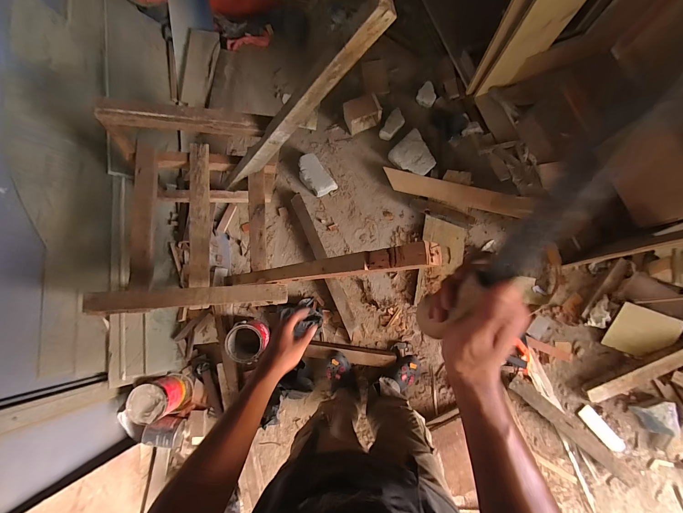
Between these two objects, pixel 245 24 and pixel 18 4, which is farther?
pixel 245 24

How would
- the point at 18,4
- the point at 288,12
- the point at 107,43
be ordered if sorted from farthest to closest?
the point at 288,12, the point at 107,43, the point at 18,4

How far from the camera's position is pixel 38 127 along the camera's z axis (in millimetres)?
1057

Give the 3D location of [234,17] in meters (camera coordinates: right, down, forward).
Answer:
(-0.568, -1.263, 1.538)

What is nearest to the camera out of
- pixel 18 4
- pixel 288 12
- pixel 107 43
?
pixel 18 4

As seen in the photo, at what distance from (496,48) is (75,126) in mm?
1769

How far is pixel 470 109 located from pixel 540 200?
1.908ft

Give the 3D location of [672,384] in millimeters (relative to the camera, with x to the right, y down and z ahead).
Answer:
(1343, 517, 1180)

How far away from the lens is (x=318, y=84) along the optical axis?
73.7 centimetres

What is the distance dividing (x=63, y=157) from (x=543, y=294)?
2036 mm

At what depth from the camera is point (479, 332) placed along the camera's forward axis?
241 mm

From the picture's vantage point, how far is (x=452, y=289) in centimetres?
28.3

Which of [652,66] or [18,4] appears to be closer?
[18,4]

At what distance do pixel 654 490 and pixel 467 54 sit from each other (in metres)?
2.025

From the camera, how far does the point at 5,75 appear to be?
985mm

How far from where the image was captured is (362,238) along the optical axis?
1397 mm

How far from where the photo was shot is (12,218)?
943 mm

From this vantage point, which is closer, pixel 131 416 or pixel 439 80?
pixel 131 416

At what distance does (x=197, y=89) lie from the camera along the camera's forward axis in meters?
1.549

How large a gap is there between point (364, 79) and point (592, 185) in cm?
115.6

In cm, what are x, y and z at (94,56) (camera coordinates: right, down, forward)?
(-108.4, -87.8, 127.6)

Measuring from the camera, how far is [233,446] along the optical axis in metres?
0.386

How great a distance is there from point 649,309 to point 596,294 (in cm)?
17.8
